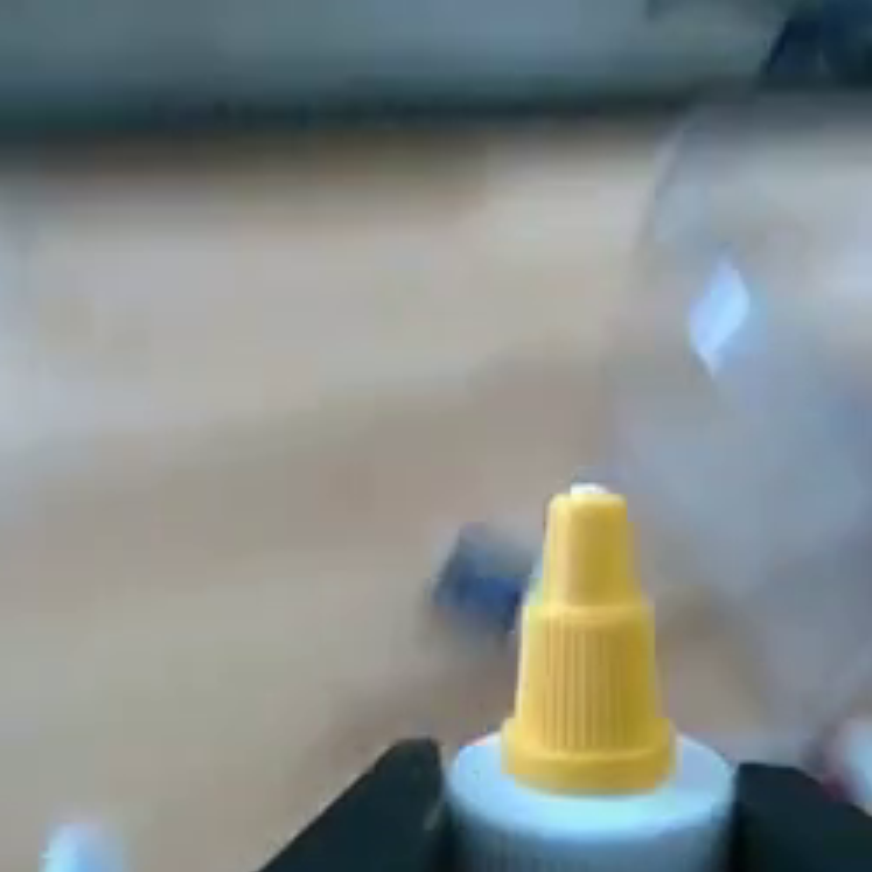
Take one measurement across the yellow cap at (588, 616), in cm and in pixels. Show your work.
Actual size ≈ 2.6 cm
Opposite edges: (588, 488), (588, 793)
Apparent size = 793 − 488 = 305 px
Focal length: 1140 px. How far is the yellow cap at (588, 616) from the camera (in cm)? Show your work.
Depth = focal length × actual size ÷ apparent size = 1140 × 2.6 ÷ 305 = 9.7 cm
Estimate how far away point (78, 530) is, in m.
0.321
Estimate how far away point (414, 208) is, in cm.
44.5
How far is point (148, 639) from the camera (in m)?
0.308
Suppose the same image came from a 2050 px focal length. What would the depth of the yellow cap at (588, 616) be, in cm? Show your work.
Depth = focal length × actual size ÷ apparent size = 2050 × 2.6 ÷ 305 = 17.5 cm
